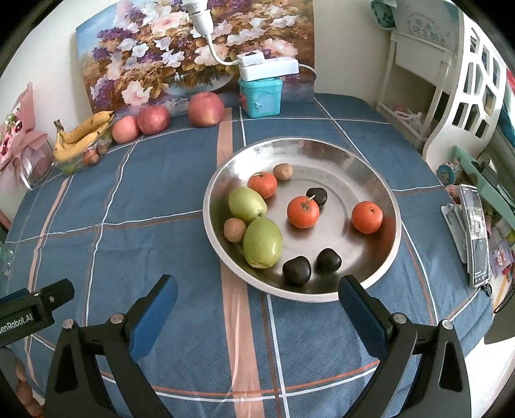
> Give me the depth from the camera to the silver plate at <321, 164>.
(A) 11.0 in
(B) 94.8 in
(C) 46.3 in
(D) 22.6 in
(A)
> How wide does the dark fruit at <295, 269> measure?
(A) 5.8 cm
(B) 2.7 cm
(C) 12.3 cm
(B)
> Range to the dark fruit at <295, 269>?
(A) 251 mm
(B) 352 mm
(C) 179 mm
(C)
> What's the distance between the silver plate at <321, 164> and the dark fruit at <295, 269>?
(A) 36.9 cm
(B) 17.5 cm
(B)
